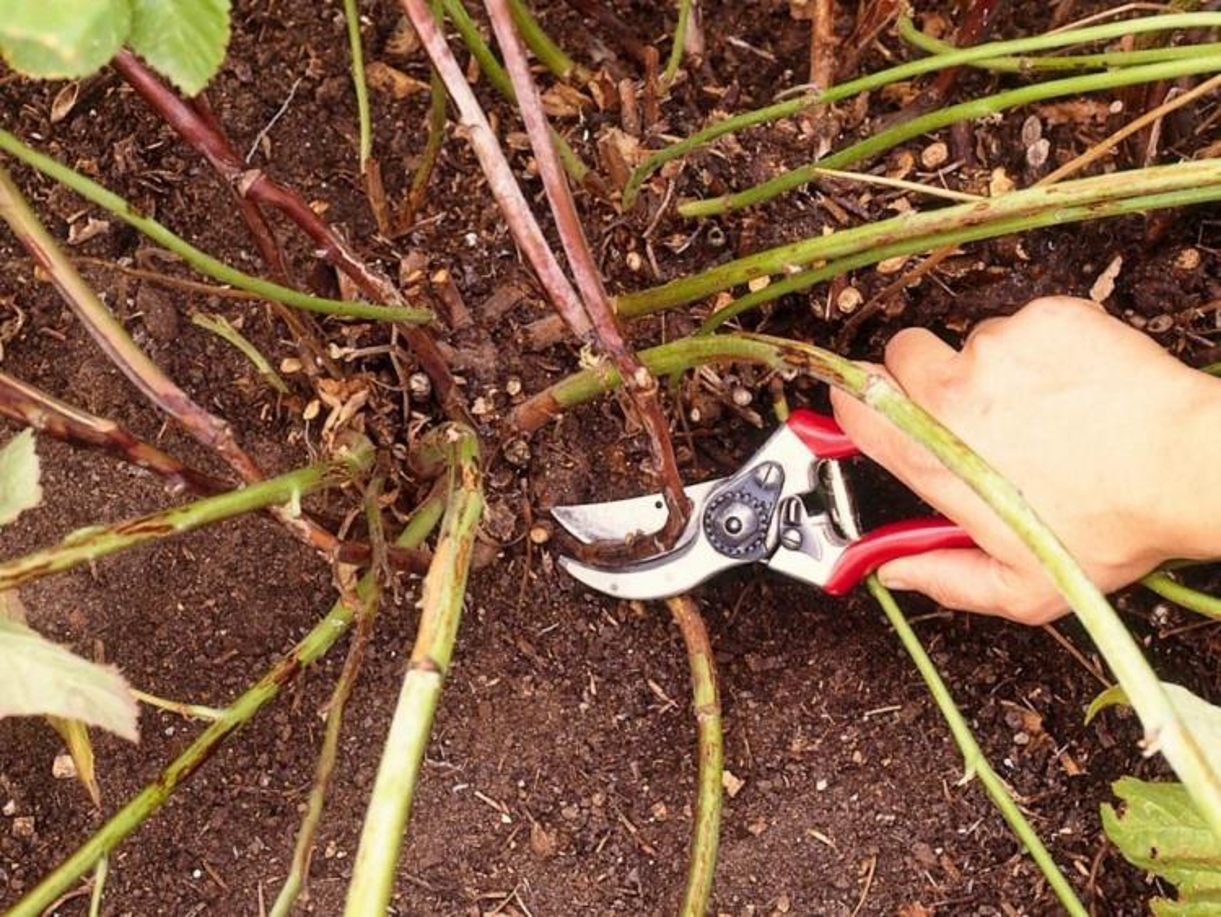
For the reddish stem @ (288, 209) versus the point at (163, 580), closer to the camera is the reddish stem @ (288, 209).
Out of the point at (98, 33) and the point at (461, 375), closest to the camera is the point at (98, 33).
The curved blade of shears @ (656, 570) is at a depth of 72 cm.
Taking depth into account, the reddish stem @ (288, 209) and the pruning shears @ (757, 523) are 21 cm apart.
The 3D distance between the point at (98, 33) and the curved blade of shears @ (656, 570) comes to 32 cm.
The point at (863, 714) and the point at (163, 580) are 28 cm apart.
